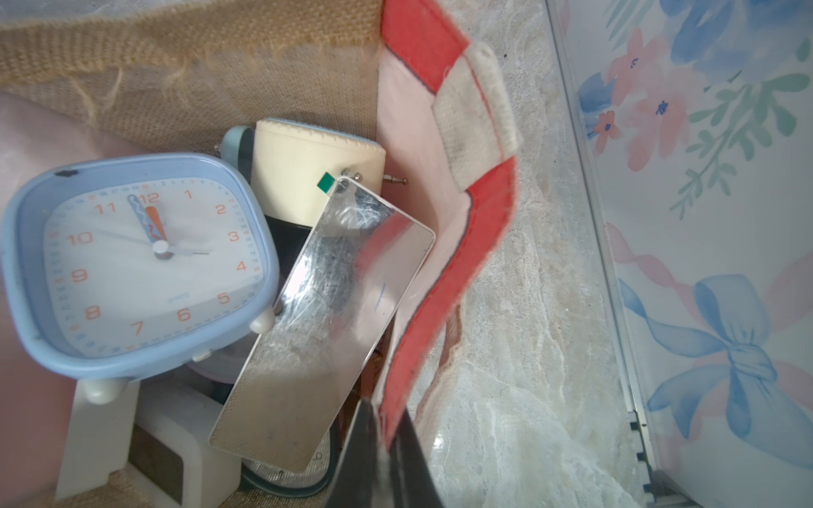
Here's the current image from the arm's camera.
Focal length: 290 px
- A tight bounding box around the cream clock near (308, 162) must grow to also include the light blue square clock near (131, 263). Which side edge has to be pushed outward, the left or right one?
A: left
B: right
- A
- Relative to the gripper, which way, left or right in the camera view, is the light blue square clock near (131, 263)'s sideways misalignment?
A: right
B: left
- B
